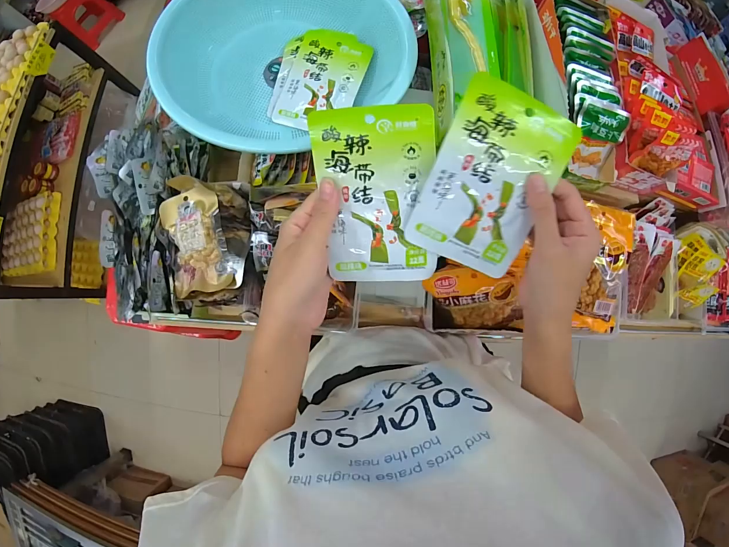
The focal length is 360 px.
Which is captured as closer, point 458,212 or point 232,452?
point 458,212

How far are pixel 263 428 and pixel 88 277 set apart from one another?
1.564m

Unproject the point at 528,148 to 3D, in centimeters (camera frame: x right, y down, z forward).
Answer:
(13.0, -10.1, 25.3)

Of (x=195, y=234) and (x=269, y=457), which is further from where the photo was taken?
(x=195, y=234)

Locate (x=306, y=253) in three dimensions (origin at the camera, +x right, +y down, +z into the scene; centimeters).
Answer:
(-4.5, -1.6, 28.3)

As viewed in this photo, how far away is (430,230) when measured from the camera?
0.968 ft

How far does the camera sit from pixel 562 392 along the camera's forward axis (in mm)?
307

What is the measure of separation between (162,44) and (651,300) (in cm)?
89.2

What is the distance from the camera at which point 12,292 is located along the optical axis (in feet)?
3.203

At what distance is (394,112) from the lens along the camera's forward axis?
0.260 m

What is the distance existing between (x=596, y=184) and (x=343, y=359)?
1.408 ft

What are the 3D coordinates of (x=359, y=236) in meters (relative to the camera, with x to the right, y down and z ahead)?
(-0.004, -0.032, 0.312)

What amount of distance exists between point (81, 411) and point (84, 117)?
1486mm

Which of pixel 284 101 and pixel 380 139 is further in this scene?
pixel 284 101

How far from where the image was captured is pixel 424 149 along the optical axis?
10.84 inches

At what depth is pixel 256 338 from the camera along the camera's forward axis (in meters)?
0.298

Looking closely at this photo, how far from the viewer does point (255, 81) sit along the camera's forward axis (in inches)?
17.39

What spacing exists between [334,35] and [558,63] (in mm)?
302

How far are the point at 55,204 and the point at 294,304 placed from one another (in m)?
1.338

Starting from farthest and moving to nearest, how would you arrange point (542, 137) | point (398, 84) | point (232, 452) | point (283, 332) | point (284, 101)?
1. point (284, 101)
2. point (398, 84)
3. point (232, 452)
4. point (283, 332)
5. point (542, 137)

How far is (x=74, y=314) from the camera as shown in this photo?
152.0cm

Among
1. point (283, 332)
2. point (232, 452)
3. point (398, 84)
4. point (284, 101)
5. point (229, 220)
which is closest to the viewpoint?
point (283, 332)

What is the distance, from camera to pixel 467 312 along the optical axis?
0.446 meters
